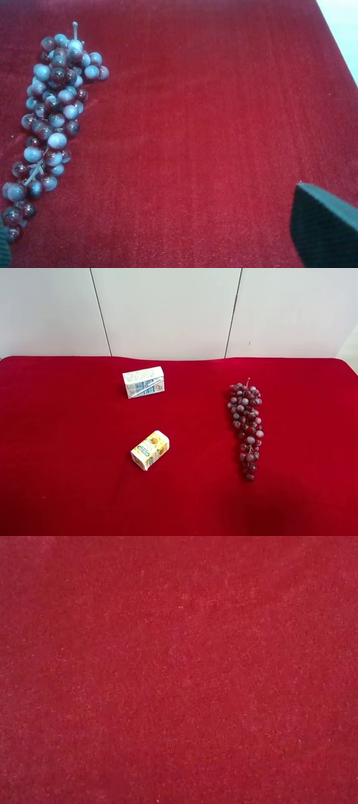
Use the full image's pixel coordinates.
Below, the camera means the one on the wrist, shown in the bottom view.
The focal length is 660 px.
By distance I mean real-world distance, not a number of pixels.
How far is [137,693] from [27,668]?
0.075 m

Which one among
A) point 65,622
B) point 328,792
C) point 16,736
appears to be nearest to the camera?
point 328,792

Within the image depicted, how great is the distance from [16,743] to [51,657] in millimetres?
61

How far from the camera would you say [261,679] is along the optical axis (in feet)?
1.354

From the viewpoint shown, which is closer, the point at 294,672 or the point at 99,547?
the point at 294,672

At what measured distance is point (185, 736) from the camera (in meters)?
0.397

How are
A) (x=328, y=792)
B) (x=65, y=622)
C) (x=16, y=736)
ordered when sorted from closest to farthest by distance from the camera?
(x=328, y=792), (x=16, y=736), (x=65, y=622)

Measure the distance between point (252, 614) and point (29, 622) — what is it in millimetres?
151

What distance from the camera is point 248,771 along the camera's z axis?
383 mm

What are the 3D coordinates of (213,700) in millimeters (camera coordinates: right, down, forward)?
(21, 19, 408)

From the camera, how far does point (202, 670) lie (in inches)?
16.52

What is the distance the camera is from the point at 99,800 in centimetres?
38.2

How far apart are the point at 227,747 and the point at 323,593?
0.130 m

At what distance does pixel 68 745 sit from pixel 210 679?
9.5 cm

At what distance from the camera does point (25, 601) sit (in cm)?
46.0

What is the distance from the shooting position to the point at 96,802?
381 millimetres

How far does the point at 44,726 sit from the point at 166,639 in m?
0.095

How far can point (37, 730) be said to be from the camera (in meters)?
0.408

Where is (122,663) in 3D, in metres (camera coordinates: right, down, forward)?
(-0.036, -0.005, 0.427)

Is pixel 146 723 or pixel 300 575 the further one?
pixel 300 575

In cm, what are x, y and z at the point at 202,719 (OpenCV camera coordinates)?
(1.4, 3.0, 40.2)

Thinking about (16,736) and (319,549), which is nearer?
(16,736)

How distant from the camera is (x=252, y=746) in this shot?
1.280 ft
